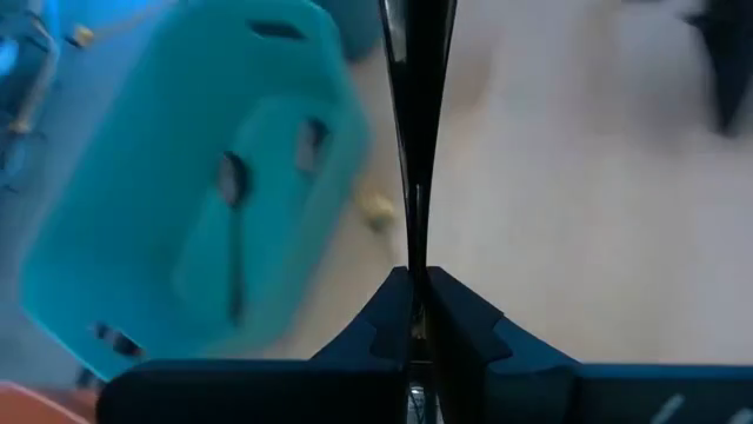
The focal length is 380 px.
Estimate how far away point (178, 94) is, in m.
0.329
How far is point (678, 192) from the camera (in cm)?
24.5
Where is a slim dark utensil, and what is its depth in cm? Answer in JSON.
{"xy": [414, 118], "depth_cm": 7.8}
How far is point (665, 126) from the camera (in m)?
0.263
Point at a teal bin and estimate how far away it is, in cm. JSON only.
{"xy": [201, 201], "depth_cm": 37.7}
